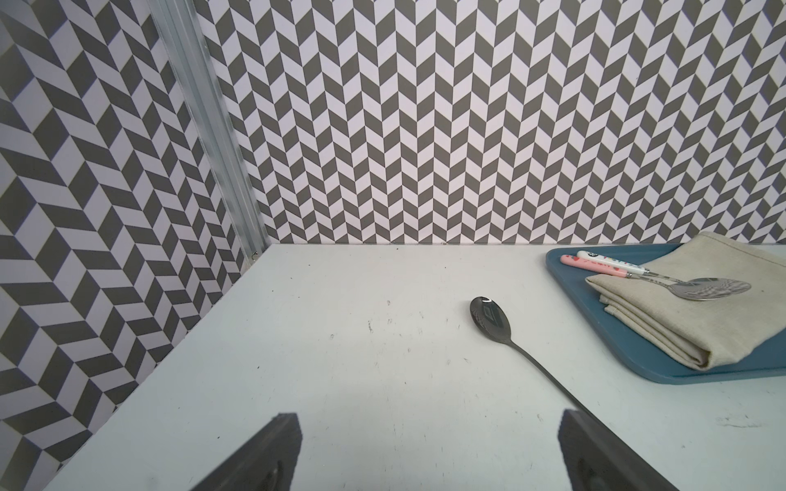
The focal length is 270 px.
Input: If the gripper and the black spoon at (489, 318) were listed in the camera's left-to-right order, would the black spoon at (489, 318) come first?
A. no
B. yes
Output: A. no
Input: If someone wants the gripper to back off from the black spoon at (489, 318), which way, left or right, should they move it in the camera's view?
A. left
B. right
Output: A. left
Input: Sharing only one half of the picture, right or left, which half would mostly show the blue tray at (631, 348)?
A. right
B. left
Output: A. right
